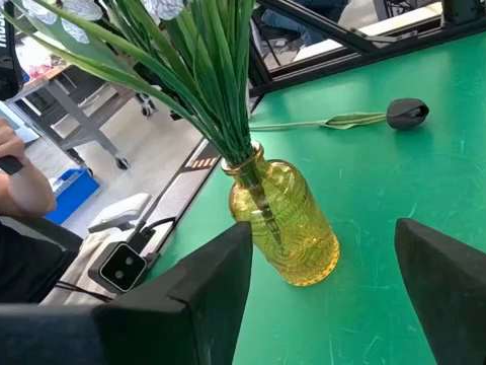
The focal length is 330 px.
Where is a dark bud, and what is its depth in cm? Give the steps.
Pixel: (407, 113)
Endpoints: (386, 114), (427, 114)
Apparent size = 427 - 386 = 41 px
Physical size ≈ 4.4 cm
Distance from the camera = focal length · physical size / apparent size = 330 · 4.4 / 41 = 35.4 cm
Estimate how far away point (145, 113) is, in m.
4.090
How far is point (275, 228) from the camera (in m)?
0.238
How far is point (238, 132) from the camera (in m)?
0.197
